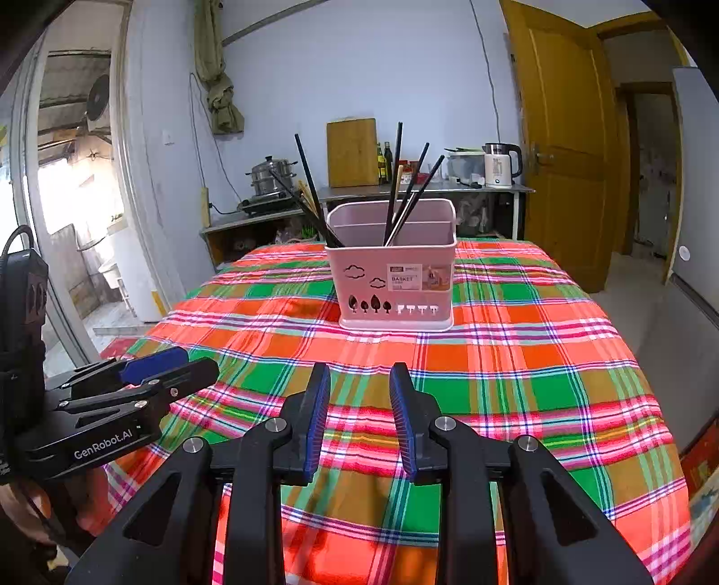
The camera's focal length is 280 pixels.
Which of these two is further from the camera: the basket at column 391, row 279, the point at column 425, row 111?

The point at column 425, row 111.

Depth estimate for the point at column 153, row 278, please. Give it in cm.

~119.1cm.

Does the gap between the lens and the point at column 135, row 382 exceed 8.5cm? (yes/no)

Yes.

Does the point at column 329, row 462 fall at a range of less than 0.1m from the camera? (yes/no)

No.

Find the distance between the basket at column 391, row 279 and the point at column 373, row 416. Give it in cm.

~15.0cm.

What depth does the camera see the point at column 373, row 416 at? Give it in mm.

~230mm.

